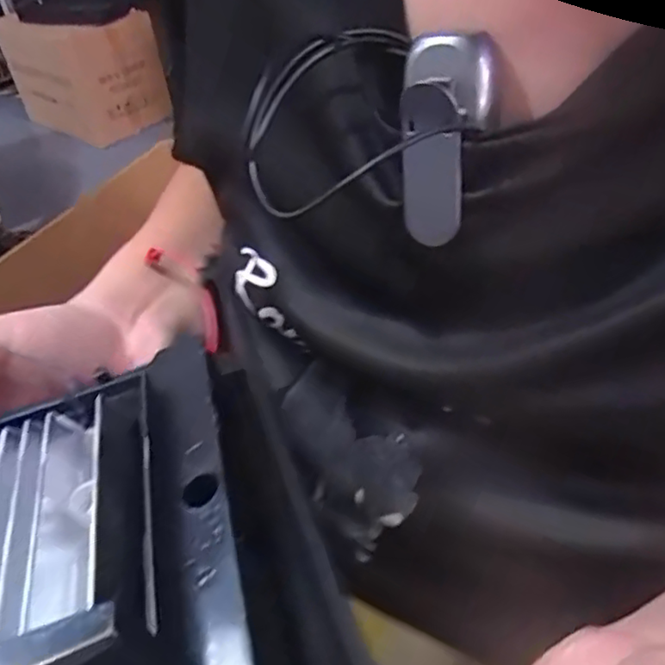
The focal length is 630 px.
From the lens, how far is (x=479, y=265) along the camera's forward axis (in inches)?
7.26

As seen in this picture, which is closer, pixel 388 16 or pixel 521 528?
pixel 388 16

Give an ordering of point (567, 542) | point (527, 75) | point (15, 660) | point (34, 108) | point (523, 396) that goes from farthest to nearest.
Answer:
point (34, 108)
point (567, 542)
point (523, 396)
point (527, 75)
point (15, 660)

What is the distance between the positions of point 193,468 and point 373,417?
105 mm

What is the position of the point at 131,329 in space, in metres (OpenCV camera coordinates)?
(-0.091, -0.001, 0.284)

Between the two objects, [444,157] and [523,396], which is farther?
[523,396]

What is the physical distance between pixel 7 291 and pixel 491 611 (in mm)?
754

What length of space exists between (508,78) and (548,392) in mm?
95

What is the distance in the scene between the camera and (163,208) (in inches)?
15.30

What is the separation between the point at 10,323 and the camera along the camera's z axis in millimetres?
248

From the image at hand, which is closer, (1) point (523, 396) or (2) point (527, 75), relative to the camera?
(2) point (527, 75)

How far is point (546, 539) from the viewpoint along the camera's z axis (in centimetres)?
23.7

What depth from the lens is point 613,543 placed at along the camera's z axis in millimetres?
222

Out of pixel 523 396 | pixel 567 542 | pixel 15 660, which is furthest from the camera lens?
pixel 567 542

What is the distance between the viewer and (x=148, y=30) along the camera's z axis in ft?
8.325

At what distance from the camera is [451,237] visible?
0.180 m

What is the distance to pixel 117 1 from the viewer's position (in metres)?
2.498

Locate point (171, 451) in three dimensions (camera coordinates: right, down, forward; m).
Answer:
(-0.046, 0.034, 0.179)

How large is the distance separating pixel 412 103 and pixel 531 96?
33 mm

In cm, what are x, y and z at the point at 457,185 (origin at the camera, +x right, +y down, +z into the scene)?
(3.4, -4.0, 17.3)

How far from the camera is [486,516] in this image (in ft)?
0.808

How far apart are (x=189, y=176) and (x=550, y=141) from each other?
30.1 centimetres

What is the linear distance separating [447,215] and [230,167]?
11.8 cm
